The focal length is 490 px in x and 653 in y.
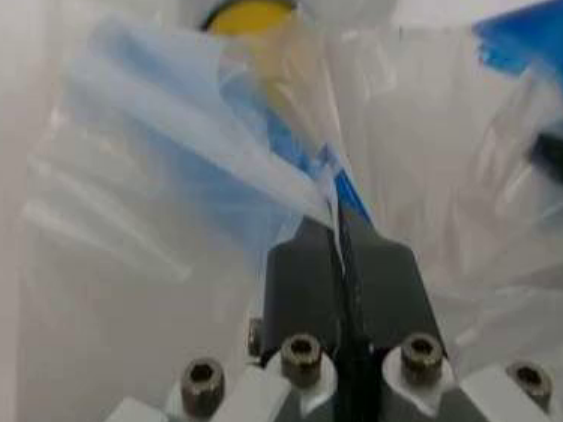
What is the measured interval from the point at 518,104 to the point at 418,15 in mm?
299

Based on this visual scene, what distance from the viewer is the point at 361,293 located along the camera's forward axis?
106mm

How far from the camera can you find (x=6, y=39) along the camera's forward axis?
36.3 centimetres

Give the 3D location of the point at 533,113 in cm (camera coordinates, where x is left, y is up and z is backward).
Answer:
(-11.5, 3.3, -22.1)

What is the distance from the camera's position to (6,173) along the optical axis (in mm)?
407

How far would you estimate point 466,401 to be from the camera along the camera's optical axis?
7.5 cm

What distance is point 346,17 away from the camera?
44.3 centimetres

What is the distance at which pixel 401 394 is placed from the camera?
8.5cm

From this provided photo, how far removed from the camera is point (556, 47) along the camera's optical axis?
0.213 m

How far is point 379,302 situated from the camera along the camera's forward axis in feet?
0.339

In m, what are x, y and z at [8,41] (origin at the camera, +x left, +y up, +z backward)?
(0.202, 0.094, -0.364)

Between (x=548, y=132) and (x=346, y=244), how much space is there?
0.143 m

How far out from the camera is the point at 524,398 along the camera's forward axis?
0.073 metres

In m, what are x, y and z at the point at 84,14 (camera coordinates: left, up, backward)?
(0.139, 0.104, -0.350)
